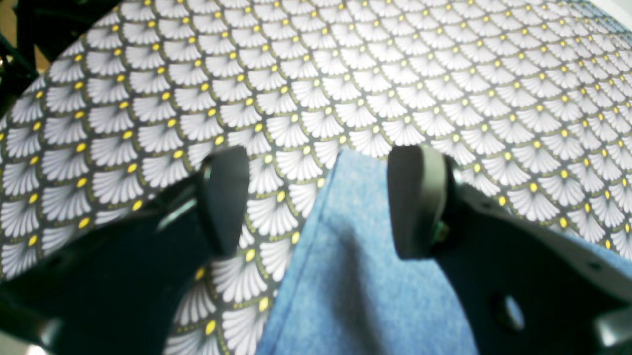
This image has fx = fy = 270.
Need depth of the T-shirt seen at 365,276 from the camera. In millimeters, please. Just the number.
154

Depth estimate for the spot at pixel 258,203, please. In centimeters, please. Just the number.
17.0

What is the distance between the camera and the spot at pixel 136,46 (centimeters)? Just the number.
22.0

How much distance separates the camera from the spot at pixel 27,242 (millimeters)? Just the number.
151

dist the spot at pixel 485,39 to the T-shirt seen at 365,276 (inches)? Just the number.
10.1

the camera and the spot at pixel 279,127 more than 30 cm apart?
nope

